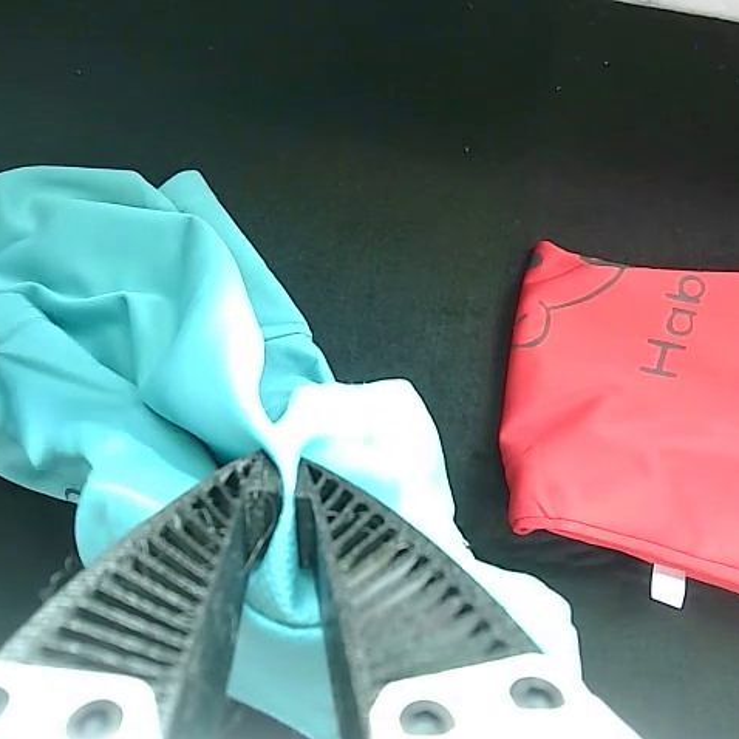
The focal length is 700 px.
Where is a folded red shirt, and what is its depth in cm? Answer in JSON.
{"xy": [662, 425], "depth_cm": 30.0}
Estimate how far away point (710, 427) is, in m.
0.299
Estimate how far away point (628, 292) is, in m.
0.317
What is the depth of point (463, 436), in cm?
32.7
